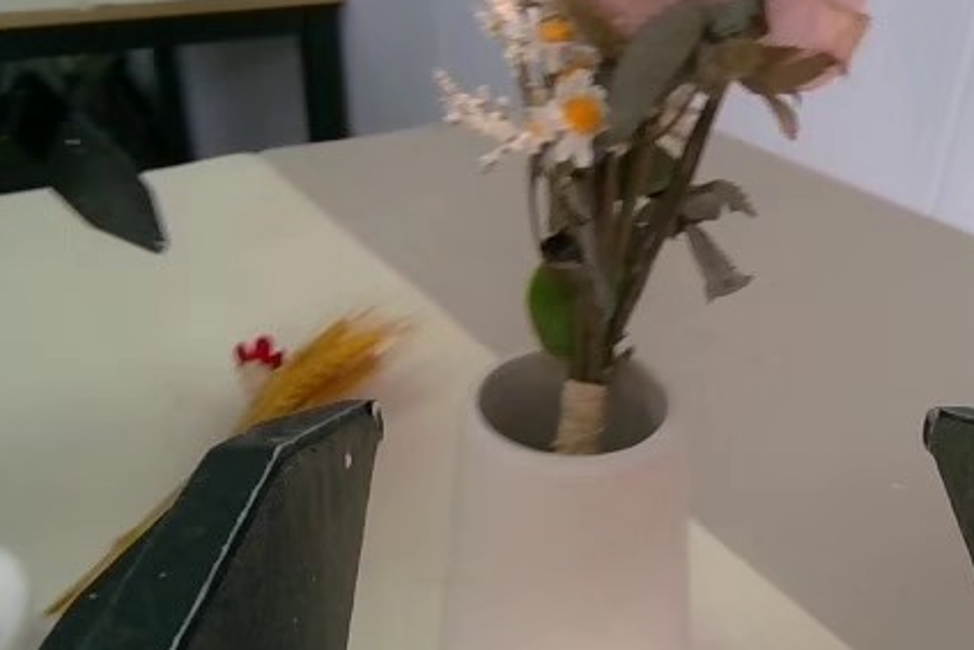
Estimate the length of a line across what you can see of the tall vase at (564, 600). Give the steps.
Actual size ≈ 6.3 cm
Opposite edges: (448, 595), (686, 606)
Size in the image = √((686 − 448)² + (606 − 595)²) = 238 px
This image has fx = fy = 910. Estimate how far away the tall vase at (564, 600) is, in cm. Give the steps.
Depth = focal length × actual size / size in the image = 910 × 6.3 / 238 = 24.1 cm
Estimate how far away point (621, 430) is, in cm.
23.5
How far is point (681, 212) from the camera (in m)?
0.228
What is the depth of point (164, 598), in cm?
6.1
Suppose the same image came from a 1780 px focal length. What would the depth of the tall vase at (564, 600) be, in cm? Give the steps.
Depth = focal length × actual size / size in the image = 1780 × 6.3 / 238 = 47.1 cm
